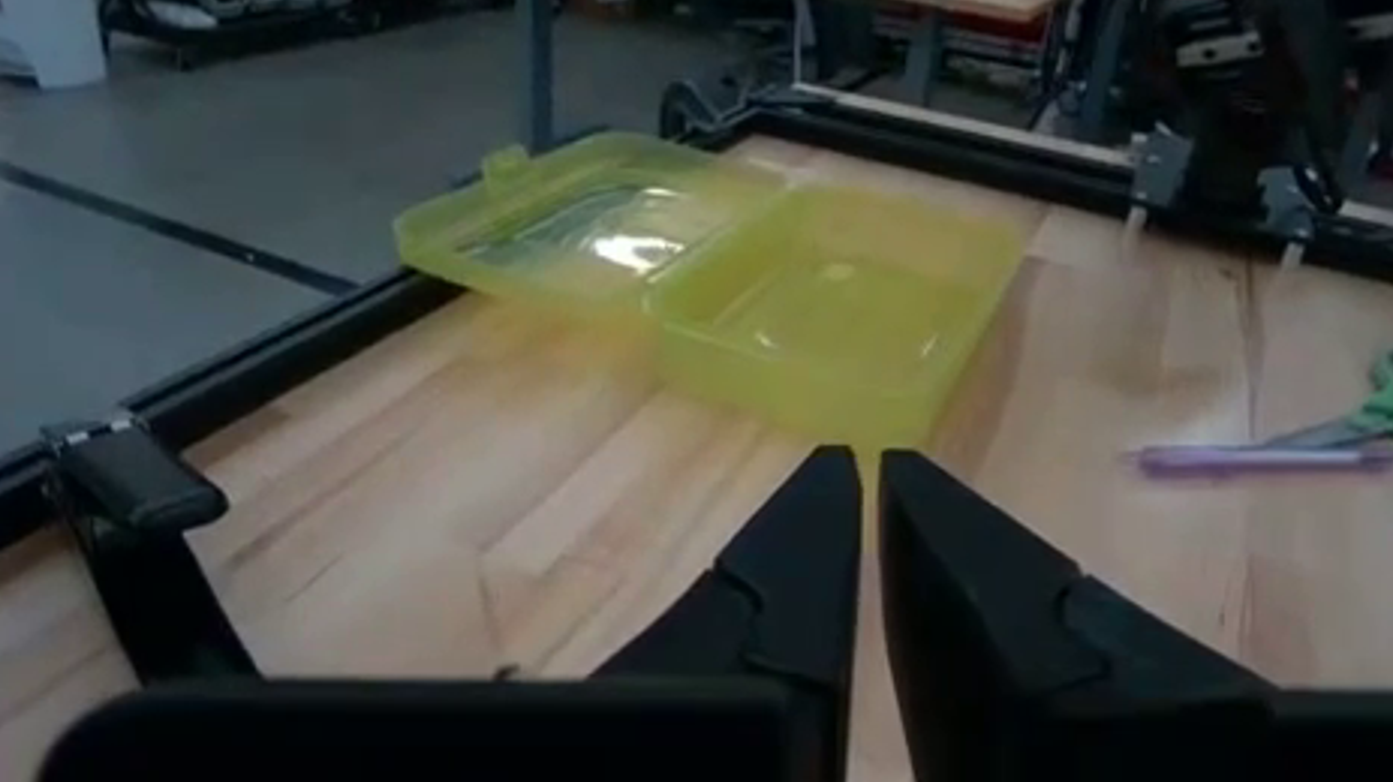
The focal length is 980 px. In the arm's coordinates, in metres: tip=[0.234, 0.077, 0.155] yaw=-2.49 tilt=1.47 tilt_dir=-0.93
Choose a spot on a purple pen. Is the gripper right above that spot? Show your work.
Purple pen: at (1168, 461)
Where the gripper would land: below the image
Gap right in the image ≈ 0.174 m
Gap up in the image ≈ 0.276 m
Image right, in the arm's axes = (cos(yaw), sin(yaw)) = (cos(-2.49), sin(-2.49)) = (-0.795, -0.606)
Image up, in the arm's axes = (-sin(yaw), cos(yaw)) = (0.606, -0.795)
Move = gap right × image right + gap up × image up = 0.174 × (-0.795, -0.606) + 0.276 × (0.606, -0.795) = (0.029, -0.325) m
Target = tip + move = (0.234, 0.077) + (0.029, -0.325) = (0.263, -0.248) m
Distance to move = √(0.029² + (-0.325)²) = 0.326 m
Lined up (within 0.02 m)? 0.326 ≥ 0.02, so no
